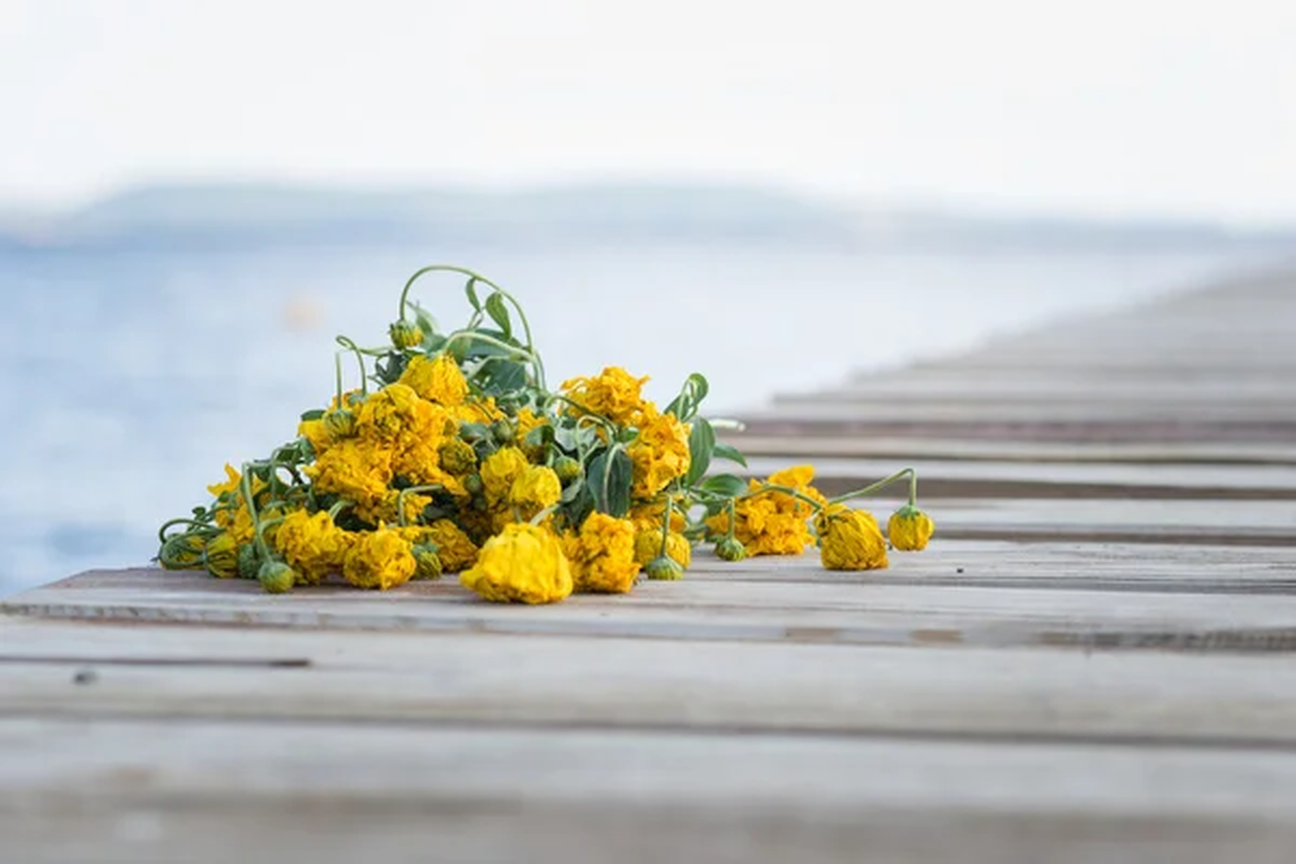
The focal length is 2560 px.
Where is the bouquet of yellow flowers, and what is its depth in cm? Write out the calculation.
Pixel: (508, 480)
Opposite edges: (165, 525), (910, 493)
Size in the image = √((910 − 165)² + (525 − 493)²) = 746 px
True size ≈ 33.0 cm
Distance = focal length × true size ÷ size in the image = 2560 × 33.0 ÷ 746 = 113.2 cm
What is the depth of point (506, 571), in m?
1.061
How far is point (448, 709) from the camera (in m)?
0.933
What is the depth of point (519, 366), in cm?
120.1
